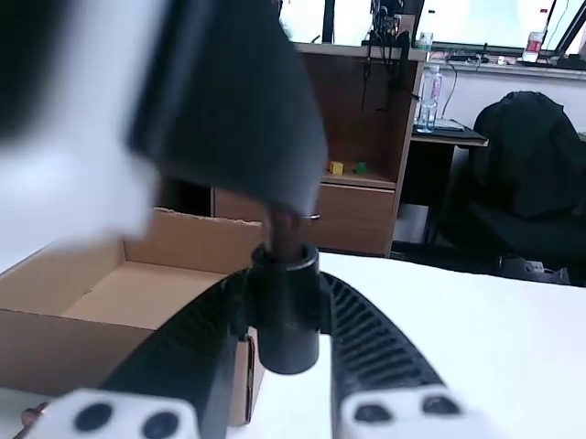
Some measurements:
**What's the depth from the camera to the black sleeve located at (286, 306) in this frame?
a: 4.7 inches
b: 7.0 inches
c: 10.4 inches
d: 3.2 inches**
a

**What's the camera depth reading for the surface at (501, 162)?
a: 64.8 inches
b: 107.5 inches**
a

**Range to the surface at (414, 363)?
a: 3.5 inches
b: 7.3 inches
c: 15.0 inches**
a

